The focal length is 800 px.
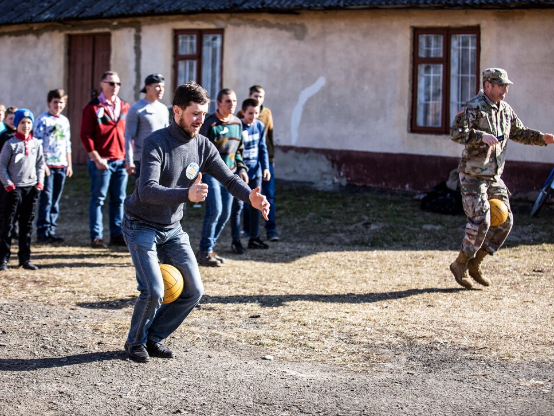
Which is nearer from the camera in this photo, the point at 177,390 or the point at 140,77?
the point at 177,390

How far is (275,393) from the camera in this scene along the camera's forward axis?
15.9ft

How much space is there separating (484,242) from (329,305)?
71.6 inches

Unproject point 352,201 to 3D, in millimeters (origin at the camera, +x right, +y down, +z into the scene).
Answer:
(1310, -110, 13933)

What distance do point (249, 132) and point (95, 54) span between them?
990 cm

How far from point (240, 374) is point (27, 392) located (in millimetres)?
1336

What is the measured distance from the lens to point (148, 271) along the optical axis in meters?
5.30

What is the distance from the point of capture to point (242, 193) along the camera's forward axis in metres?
5.42

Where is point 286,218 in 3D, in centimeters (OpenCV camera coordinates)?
(15, 17, 1275)

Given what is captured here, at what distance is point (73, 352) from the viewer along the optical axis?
5641 millimetres

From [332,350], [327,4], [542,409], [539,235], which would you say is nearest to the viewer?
[542,409]

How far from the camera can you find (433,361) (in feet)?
18.5

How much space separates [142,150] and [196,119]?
1.38 feet

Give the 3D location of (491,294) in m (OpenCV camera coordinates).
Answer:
(2.08, 0.83, 7.72)

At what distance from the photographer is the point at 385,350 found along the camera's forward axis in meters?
5.92

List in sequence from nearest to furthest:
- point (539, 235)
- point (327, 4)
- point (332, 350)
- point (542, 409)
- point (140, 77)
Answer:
point (542, 409)
point (332, 350)
point (539, 235)
point (327, 4)
point (140, 77)

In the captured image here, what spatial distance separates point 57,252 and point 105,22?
929cm

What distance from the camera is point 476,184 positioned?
25.2 ft

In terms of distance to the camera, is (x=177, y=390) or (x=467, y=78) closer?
(x=177, y=390)

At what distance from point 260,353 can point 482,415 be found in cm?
180

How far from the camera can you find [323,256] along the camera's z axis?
391 inches

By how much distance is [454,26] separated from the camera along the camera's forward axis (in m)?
14.3

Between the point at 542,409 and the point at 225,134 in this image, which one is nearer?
the point at 542,409
